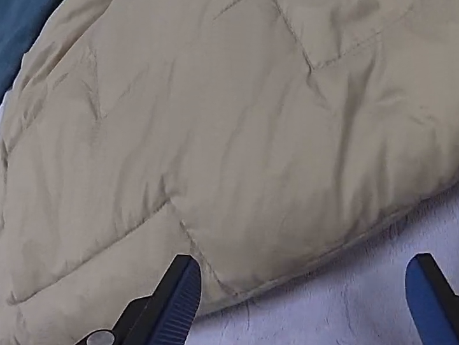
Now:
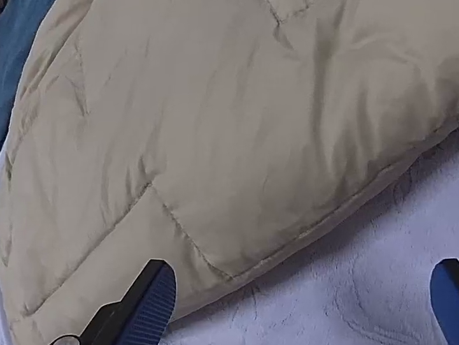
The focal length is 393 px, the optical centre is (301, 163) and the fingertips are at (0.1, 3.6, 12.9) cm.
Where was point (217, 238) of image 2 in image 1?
[230, 259]
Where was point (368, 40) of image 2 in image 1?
[394, 100]
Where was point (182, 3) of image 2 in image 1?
[211, 26]
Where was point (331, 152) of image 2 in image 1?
[349, 198]
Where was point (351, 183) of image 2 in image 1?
[362, 225]
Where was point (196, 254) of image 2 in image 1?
[207, 271]
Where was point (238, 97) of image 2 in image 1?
[266, 134]
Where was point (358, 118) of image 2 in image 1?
[377, 171]
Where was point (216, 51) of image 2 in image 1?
[245, 84]
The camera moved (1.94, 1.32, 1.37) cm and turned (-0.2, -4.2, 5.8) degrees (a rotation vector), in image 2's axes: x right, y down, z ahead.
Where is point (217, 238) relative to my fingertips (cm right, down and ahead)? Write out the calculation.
Match in image 1: (230, 259)
Lens distortion: small
Without the rotation = (230, 259) rotated by (0.2, 4.2, -5.8) degrees = (269, 262)
Disparity in x = 269 − 217 = 52 px
Pixels from centre = 269 − 301 = -32 px
Depth = (focal length × move right − pixels from centre × move ahead) / disparity = (393 × 1.94 − (-32) × 1.37) / 52 = (762.42 − (-43.84)) / 52 = 806.26 / 52 = 15.5 cm
Right of the camera = (x − centre x) × depth / focal length = (217 − 301) × 15.5 / 393 = -3.3 cm
Down from the camera = (y − centre y) × depth / focal length = (238 − 163) × 15.5 / 393 = 3.0 cm
From the fingertips = (right, down, depth) − fingertips = (-3.3, 3.0, 15.5) − (0.1, 3.6, 12.9) = (-3.4, -0.6, 2.6) cm
Is that point where the fingertips would close? no
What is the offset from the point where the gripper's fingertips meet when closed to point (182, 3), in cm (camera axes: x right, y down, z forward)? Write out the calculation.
Match in image 1: (211, 26)
Lens distortion: too large to triangulate
Depth ≈ 17.7 cm
Right of the camera ≈ -5.9 cm
Down from the camera ≈ -7.9 cm
From the fingertips = (right, down, depth) − fingertips = (-5.9, -7.9, 17.7) − (0.1, 3.6, 12.9) = (-6.0, -11.5, 4.8) cm
Is that point where the fingertips would close? no
